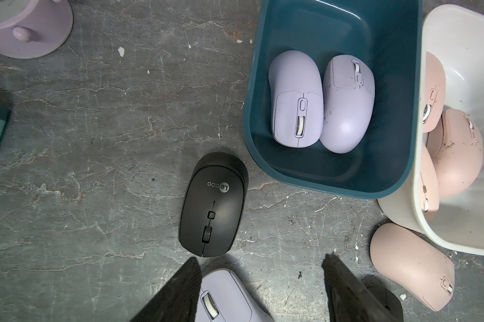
### Taking rightward in the camera view as positive, is the sideways position of the black mouse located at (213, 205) minus that of the gripper negative or positive?
negative

### Could the gripper sweep through the whole right half of the photo and hit the teal plastic tub located at (370, 30)?
yes

